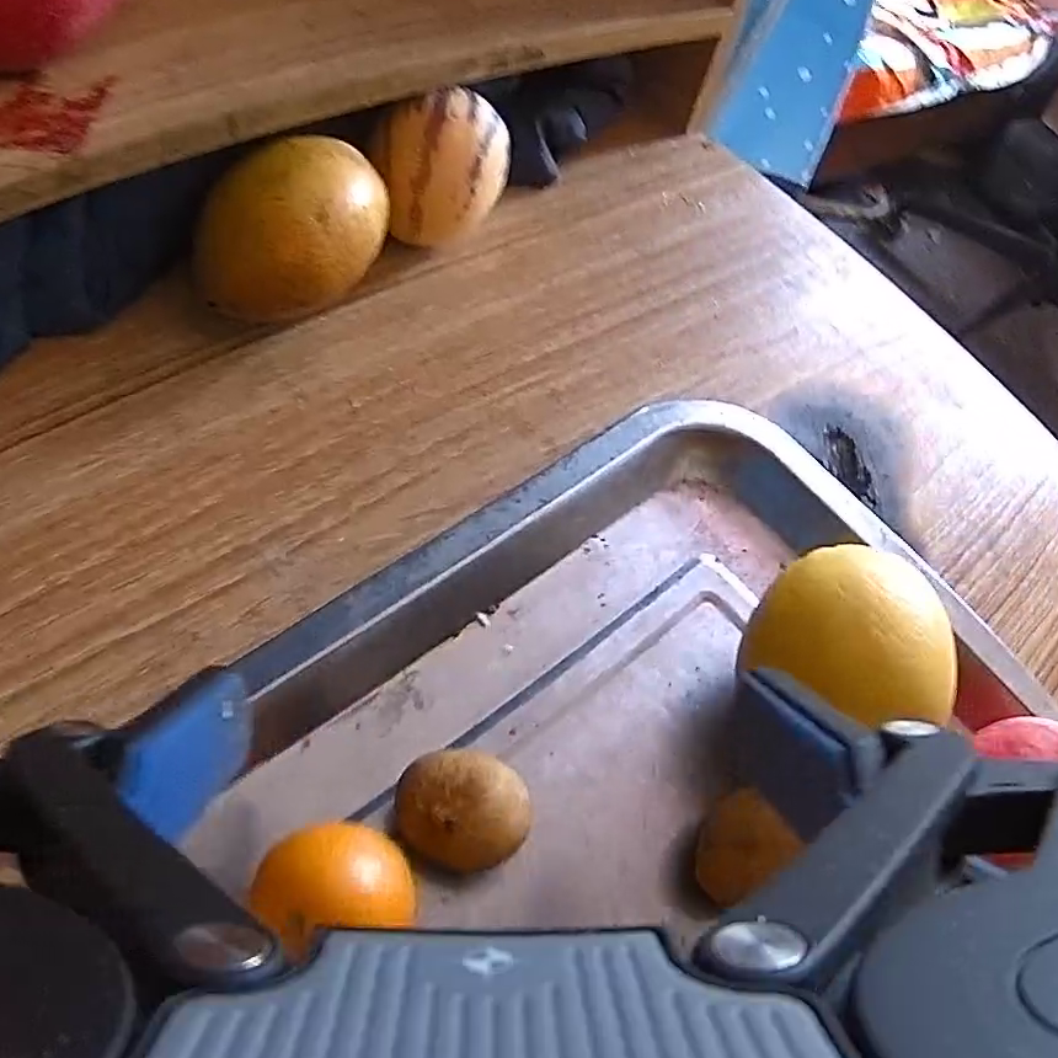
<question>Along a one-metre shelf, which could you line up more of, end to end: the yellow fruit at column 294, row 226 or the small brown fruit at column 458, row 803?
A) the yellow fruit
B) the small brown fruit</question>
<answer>B</answer>
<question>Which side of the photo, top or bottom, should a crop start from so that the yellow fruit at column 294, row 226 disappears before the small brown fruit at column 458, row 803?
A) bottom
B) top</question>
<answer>B</answer>
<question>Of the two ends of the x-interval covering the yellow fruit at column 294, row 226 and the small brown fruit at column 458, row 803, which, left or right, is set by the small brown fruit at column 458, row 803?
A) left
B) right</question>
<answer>B</answer>
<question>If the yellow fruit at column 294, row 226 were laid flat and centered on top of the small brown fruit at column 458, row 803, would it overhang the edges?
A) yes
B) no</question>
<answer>A</answer>
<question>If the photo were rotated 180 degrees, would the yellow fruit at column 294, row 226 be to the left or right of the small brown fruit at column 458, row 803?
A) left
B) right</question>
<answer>B</answer>
